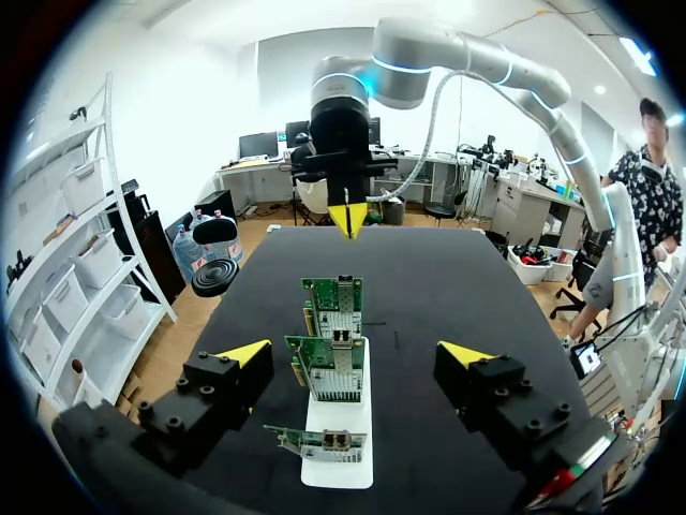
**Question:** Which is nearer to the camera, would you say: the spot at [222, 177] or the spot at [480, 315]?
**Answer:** It's the spot at [480, 315].

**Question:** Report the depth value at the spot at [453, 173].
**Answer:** Somewhere near 241.5 cm.

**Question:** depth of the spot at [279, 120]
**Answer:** The camera is 254.2 cm from the spot at [279, 120].

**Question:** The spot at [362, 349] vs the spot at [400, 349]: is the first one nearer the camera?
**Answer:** yes

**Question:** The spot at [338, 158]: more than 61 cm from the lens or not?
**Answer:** no

